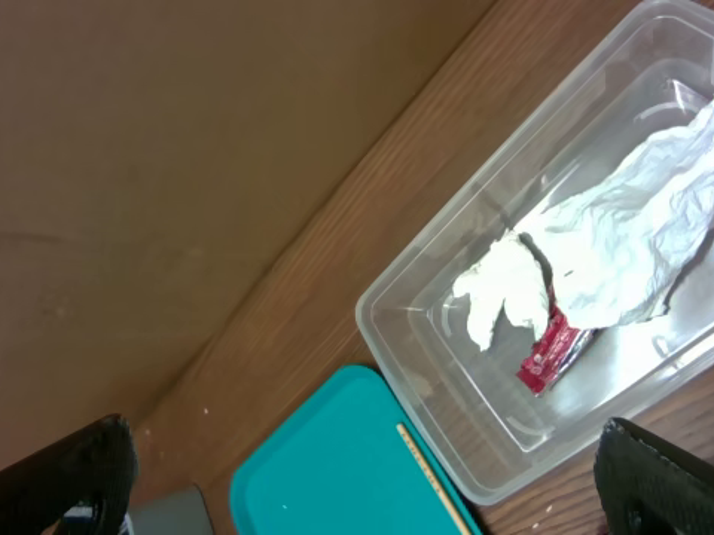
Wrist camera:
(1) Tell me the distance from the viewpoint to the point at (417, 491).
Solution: I'd say 18.7 inches.
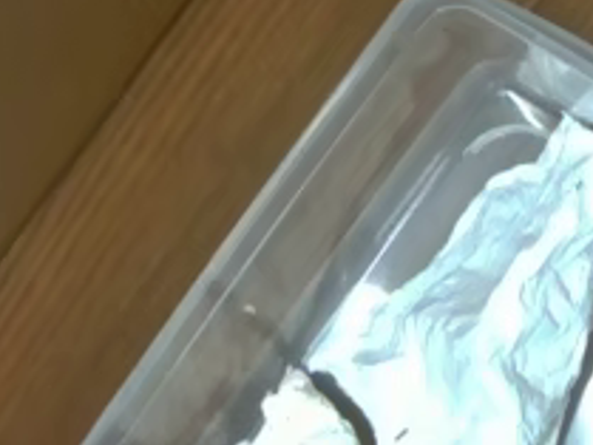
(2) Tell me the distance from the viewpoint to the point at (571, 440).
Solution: I'd say 15.4 inches.
